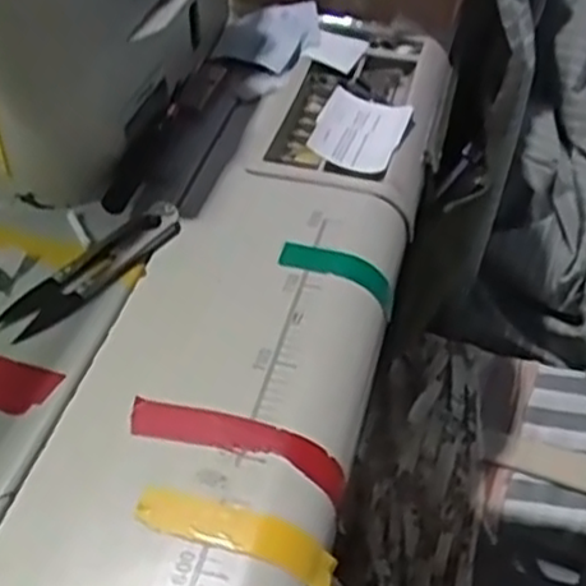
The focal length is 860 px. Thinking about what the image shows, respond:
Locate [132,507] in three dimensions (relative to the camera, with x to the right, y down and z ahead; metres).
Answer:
(-0.059, 0.079, 0.322)

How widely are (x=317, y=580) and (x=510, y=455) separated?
0.432 m

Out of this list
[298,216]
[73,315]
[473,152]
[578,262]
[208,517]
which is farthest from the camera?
[578,262]

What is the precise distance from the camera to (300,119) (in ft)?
1.736

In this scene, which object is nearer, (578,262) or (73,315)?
(73,315)

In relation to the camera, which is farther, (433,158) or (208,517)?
(433,158)

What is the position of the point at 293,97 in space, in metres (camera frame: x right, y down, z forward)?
(0.000, -0.121, 0.529)

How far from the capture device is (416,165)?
0.491 metres

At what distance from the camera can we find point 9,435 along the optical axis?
0.344 m

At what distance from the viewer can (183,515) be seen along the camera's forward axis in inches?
12.57

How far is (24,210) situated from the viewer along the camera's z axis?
0.441m

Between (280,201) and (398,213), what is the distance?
2.57 inches

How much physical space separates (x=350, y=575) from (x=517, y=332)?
289 mm

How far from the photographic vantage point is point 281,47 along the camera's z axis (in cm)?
54.0

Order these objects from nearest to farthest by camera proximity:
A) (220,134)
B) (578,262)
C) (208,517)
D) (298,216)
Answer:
(208,517) < (298,216) < (220,134) < (578,262)

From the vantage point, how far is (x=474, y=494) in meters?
0.693

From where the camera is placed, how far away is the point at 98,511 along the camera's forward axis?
0.322 meters

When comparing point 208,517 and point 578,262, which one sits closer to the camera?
point 208,517

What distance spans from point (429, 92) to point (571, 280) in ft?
1.191

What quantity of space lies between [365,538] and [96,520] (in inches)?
16.85

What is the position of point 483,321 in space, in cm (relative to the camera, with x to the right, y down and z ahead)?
(19.0, 2.8, 84.7)

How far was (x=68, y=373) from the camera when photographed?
0.368 meters

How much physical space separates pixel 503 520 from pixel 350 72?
1.254 ft
